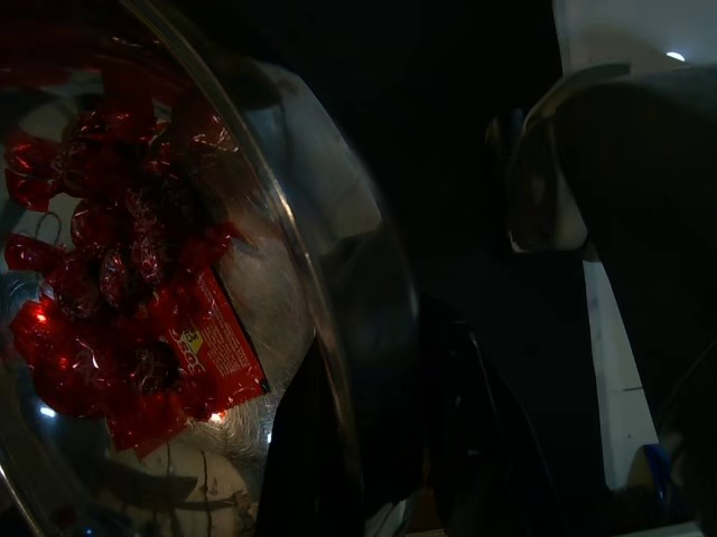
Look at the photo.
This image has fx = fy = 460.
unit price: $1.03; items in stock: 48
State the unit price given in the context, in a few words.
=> $1.03 per unit
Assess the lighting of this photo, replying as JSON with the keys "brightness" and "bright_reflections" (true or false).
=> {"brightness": "dim", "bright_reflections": true}
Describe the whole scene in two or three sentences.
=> A shiny, round metal container on the left holds a pile of crinkly wrapped items, along with a flat packet that has small printed text on it. The area to its right is mostly black, with dark shapes and pale patches near the right edge.
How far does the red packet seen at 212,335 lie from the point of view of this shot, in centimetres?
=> 15.1
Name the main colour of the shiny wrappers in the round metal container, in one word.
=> Red
